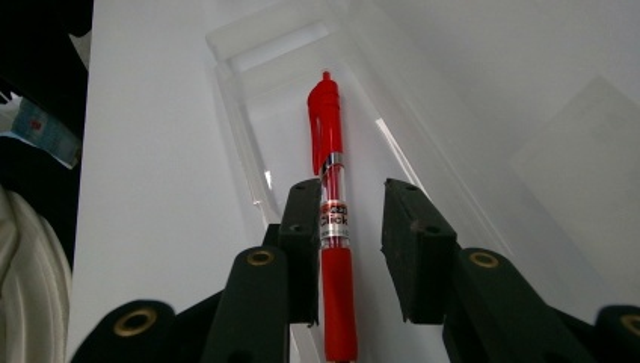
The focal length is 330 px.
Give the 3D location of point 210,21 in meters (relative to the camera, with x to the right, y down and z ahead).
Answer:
(-0.076, -0.111, 0.228)

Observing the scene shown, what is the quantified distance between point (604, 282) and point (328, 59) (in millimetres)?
159

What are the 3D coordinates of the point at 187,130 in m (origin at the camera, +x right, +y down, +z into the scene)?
(-0.074, -0.028, 0.185)

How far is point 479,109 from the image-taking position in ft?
0.502

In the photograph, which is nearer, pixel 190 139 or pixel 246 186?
pixel 246 186

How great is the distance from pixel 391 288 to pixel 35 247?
0.280 meters

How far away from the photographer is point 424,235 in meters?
0.070

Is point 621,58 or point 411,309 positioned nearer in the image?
point 411,309

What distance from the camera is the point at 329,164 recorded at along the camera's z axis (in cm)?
14.3

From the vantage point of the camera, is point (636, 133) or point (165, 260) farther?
point (165, 260)

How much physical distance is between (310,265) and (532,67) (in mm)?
153

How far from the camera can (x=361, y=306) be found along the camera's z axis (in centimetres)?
12.5

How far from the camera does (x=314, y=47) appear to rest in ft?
0.638

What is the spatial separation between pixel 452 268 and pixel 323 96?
0.111 metres

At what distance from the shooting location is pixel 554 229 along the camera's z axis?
123 mm

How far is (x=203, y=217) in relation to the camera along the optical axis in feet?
0.517

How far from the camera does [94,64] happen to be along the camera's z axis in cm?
23.3
